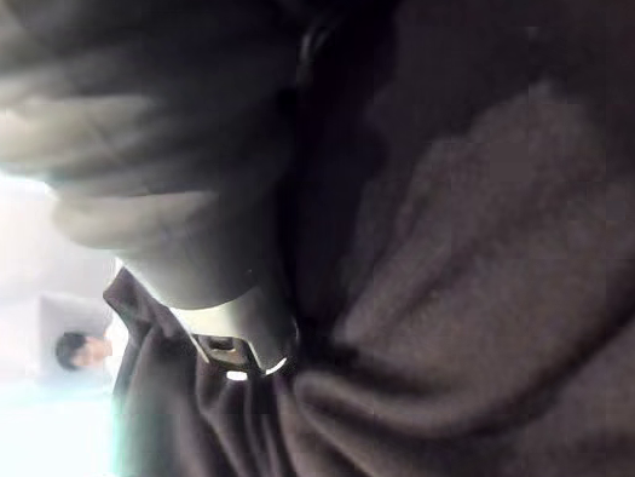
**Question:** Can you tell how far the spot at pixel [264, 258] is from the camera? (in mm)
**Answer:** Its depth is about 61 mm.

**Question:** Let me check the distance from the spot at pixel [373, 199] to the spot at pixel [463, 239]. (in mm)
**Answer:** They're about 16 mm apart.

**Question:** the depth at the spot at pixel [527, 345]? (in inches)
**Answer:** Approximately 2.1 in.

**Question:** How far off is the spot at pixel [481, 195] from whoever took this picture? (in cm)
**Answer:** I'd say 5.6 cm.

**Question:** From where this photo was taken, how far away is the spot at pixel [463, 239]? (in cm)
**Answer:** That's 5.6 cm.

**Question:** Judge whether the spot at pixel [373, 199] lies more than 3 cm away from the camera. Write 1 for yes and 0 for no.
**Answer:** 1

